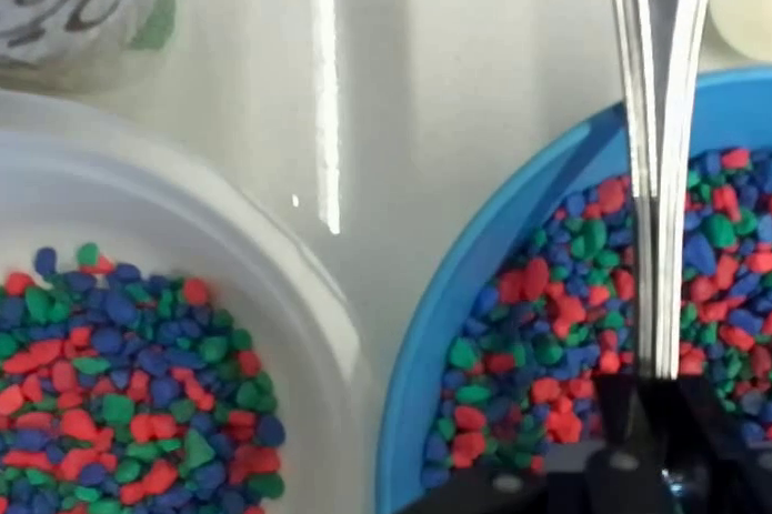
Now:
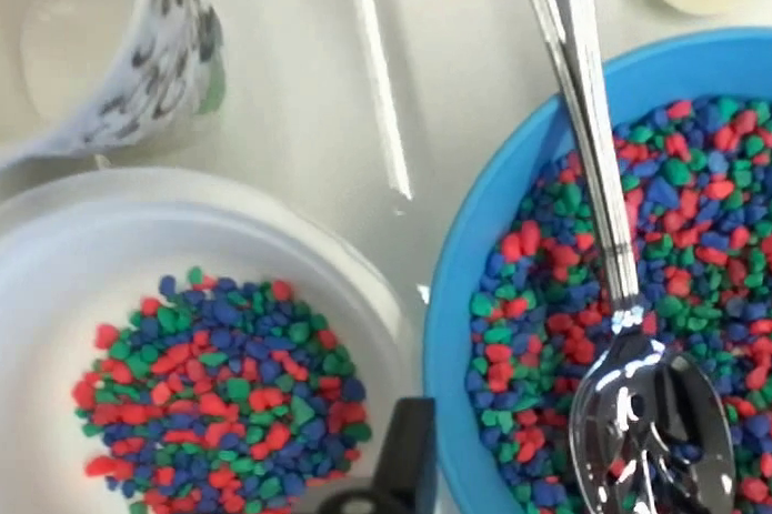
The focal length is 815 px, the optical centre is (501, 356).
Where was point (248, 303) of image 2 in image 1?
[152, 301]
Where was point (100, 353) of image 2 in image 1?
out of view
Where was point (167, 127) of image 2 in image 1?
[85, 49]
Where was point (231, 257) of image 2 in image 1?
[143, 238]
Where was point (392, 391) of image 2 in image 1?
[329, 445]
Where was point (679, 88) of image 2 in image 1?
[739, 132]
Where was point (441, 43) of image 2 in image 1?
[452, 30]
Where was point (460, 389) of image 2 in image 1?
[416, 455]
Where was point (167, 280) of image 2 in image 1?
[46, 253]
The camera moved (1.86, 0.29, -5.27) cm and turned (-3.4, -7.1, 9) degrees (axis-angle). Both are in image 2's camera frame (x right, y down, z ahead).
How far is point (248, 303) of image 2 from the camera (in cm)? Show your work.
In image 1: (152, 301)
Lens distortion: small
Without the rotation = (152, 301) rotated by (3.4, 7.1, -9) degrees = (257, 301)
Disparity in x = 257 - 248 = 9 px, too small to triangulate
Depth by eye ~ 26.8 cm
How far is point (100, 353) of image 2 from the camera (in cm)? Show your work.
In image 1: out of view, so can't triangulate
Depth by eye ~ 26.8 cm
